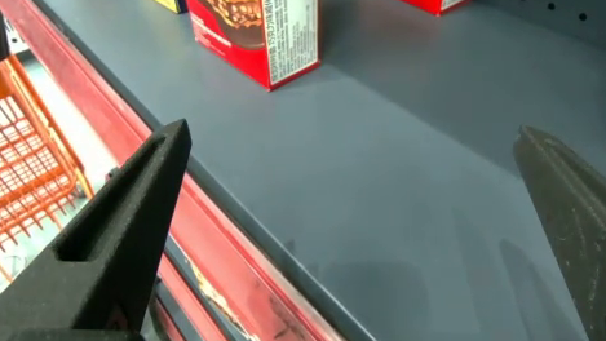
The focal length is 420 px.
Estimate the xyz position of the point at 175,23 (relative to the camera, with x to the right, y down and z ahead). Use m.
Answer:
(-0.117, -0.135, 0.388)

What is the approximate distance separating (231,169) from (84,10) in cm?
28.0

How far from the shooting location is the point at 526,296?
0.186m

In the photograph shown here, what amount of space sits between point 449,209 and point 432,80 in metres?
0.120

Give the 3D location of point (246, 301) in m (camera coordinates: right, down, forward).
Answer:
(-0.031, 0.072, 0.239)

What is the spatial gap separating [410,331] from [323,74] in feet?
0.655

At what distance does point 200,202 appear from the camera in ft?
0.818

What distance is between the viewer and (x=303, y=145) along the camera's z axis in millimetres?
268

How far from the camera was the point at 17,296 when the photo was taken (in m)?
0.071

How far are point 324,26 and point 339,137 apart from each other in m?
0.146

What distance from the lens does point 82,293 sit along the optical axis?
0.071 metres

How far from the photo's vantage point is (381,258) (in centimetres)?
20.7

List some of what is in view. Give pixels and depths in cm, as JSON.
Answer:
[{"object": "shelf board", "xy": [430, 187], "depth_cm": 23.5}]

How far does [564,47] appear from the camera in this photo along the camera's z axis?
320 mm

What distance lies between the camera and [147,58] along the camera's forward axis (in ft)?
1.144

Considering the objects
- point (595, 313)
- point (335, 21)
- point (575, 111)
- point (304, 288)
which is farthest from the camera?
point (335, 21)

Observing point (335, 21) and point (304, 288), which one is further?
point (335, 21)

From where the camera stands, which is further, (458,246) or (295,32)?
(295,32)
